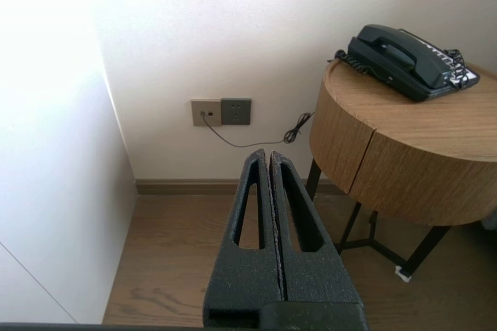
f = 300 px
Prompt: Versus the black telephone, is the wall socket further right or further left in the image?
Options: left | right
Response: left

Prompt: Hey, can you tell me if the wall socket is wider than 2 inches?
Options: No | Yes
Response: Yes

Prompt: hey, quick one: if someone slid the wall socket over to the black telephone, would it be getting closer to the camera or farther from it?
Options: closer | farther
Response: closer

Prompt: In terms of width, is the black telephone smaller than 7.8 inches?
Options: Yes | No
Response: Yes

